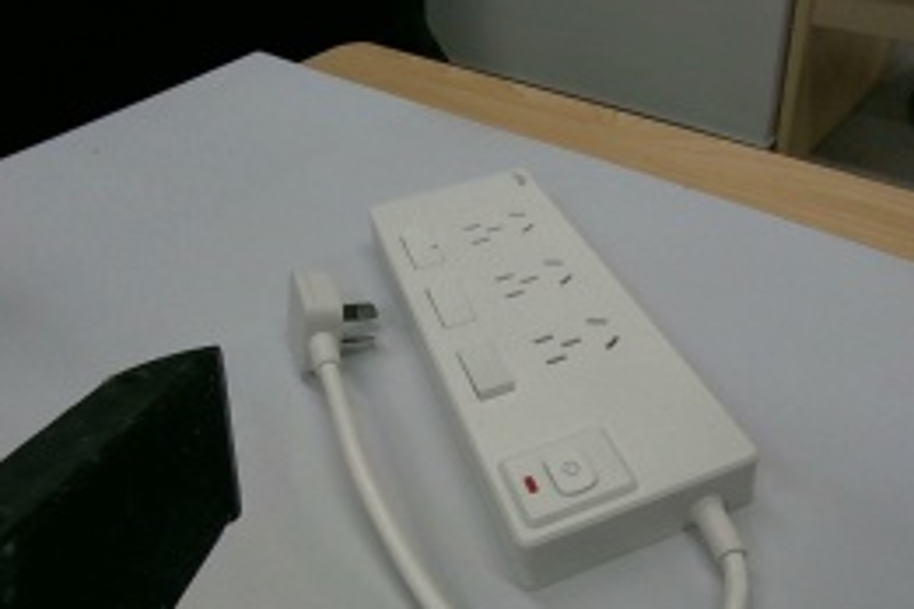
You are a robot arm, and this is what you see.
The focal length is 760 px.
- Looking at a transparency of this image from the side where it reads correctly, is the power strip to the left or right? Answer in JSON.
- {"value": "right"}
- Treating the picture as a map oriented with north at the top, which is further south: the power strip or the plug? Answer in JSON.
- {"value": "the power strip"}
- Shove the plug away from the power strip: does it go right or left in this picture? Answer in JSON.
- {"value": "left"}
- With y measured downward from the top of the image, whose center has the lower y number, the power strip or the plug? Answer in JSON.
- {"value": "the plug"}
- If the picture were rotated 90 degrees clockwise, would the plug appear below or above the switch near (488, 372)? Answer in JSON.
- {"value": "above"}
